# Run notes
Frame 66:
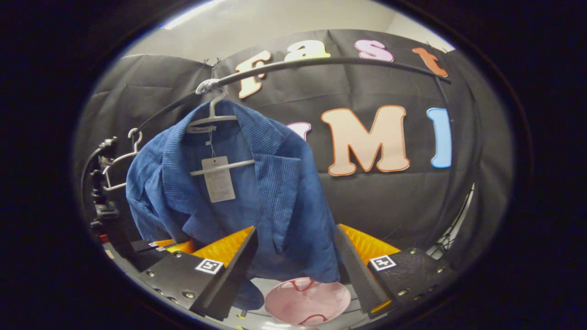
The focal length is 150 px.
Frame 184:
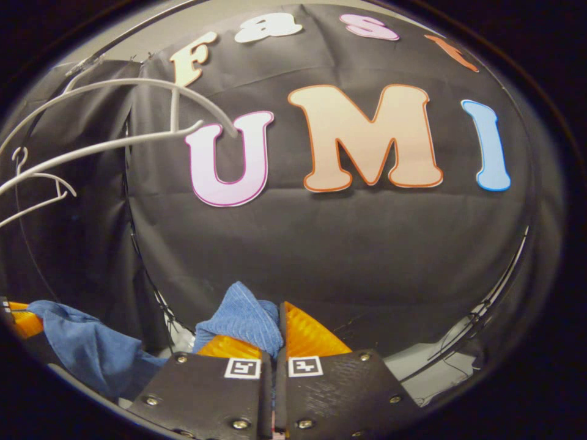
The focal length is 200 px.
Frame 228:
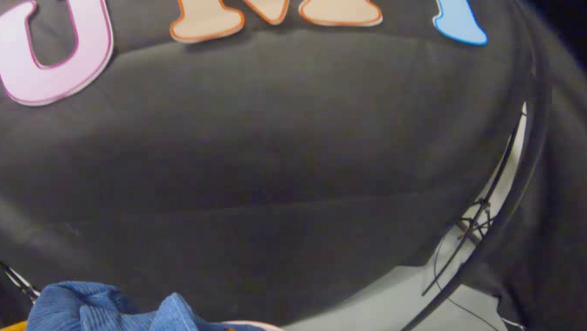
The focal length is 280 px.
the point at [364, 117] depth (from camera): 498 mm
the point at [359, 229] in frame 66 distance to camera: 588 mm
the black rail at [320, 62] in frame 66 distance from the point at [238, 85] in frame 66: 765 mm
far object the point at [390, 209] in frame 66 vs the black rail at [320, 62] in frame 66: The point at [390, 209] in frame 66
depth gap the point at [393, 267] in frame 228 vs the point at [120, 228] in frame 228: 333 mm
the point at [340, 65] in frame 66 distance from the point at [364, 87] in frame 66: 169 mm
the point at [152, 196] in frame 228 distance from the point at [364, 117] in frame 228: 423 mm
